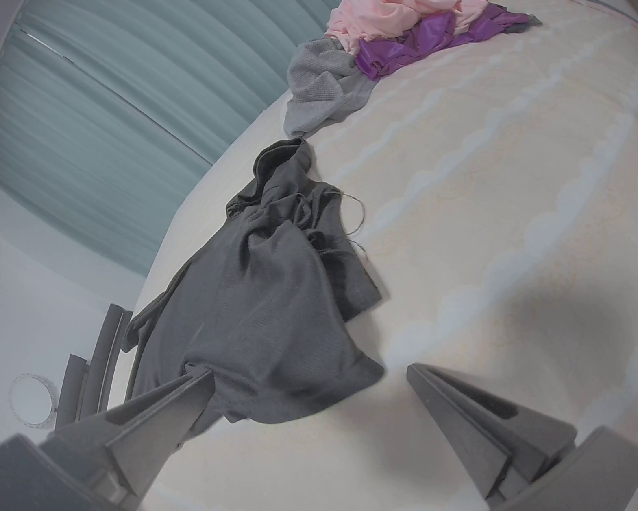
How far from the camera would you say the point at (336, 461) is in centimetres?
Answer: 7.4 cm
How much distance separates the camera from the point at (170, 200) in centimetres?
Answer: 149.6 cm
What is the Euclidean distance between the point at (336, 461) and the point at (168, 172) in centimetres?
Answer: 186.9 cm
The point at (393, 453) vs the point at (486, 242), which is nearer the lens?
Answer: the point at (393, 453)
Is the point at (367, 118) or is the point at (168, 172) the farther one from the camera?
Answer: the point at (168, 172)
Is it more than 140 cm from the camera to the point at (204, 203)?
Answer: no
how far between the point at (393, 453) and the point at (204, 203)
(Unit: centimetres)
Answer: 69.3 cm
